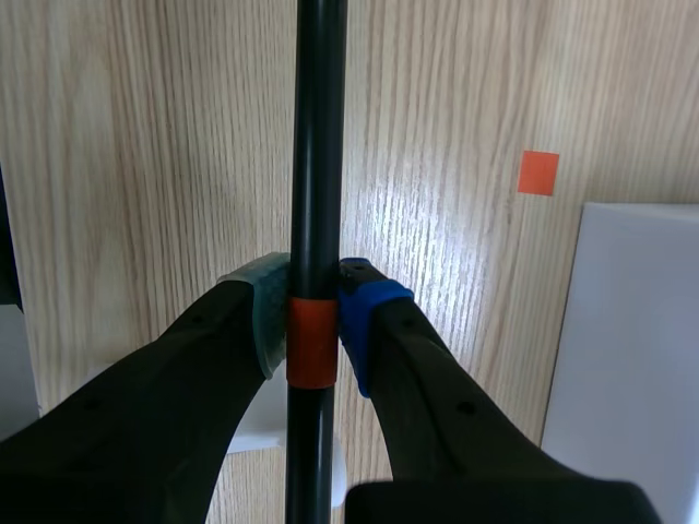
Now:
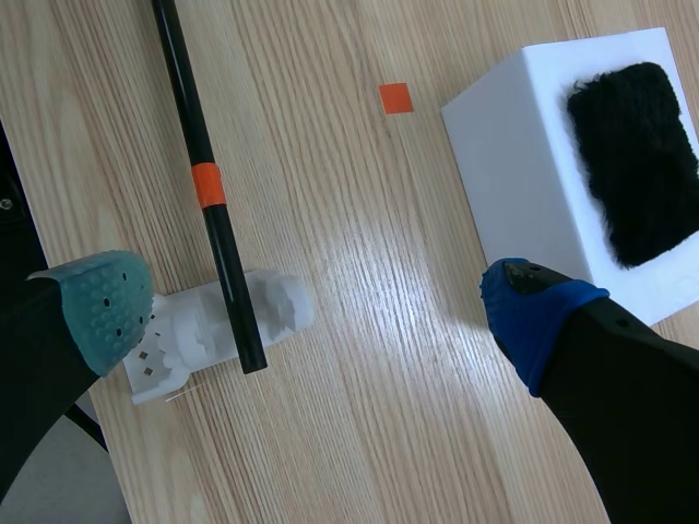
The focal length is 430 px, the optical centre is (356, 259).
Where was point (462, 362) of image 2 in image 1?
hidden
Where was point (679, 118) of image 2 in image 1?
out of view
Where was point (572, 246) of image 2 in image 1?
[679, 480]
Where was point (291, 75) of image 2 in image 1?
[418, 106]
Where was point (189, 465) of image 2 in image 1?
out of view
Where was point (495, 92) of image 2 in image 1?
[684, 252]
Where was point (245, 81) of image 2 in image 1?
[353, 99]
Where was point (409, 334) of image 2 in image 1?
hidden
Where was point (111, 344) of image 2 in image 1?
on the gripper
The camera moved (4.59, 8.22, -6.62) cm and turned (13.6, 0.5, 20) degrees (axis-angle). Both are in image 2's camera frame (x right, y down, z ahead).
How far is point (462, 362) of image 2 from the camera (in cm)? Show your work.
Same point in image 1: hidden, so can't triangulate
Depth by eye ≈ 27.0 cm
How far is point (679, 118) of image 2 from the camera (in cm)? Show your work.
Same point in image 1: out of view, so can't triangulate
Depth by eye ≈ 22.6 cm
